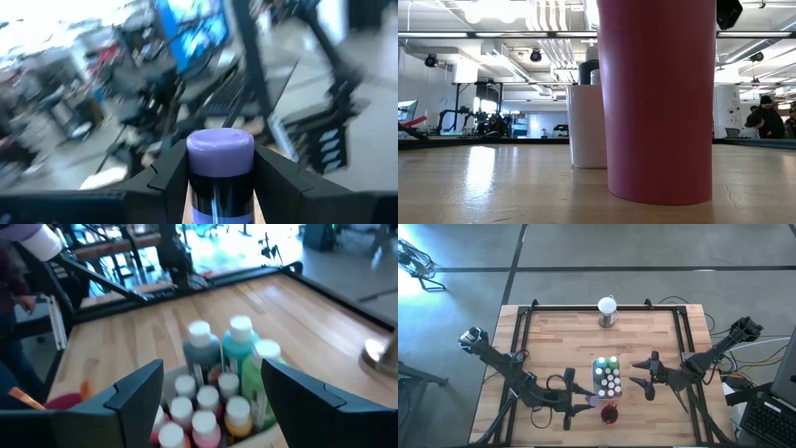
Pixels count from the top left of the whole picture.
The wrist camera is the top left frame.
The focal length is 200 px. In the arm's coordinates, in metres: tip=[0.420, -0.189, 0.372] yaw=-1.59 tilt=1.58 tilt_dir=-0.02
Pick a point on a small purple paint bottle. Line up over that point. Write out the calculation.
Small purple paint bottle: at (220, 171)
Where the gripper would land: (219, 148)
Gap right in the image ≈ -0.001 m
Gap up in the image ≈ -0.024 m
Image right, in the arm's axes = (cos(yaw), sin(yaw)) = (cos(-1.59), sin(-1.59)) = (-0.019, -1.000)
Image up, in the arm's axes = (-sin(yaw), cos(yaw)) = (1.000, -0.019)
Move = gap right × image right + gap up × image up = -0.001 × (-0.019, -1.000) + (-0.024) × (1.000, -0.019) = (-0.024, 0.001) m
Goal = tip + move = (0.420, -0.189) + (-0.024, 0.001) = (0.396, -0.188) m
Length of the move = √((-0.024)² + 0.001²) = 0.024 m
Lined up before the move (within 0.02 m)? 0.024 ≥ 0.02, so no
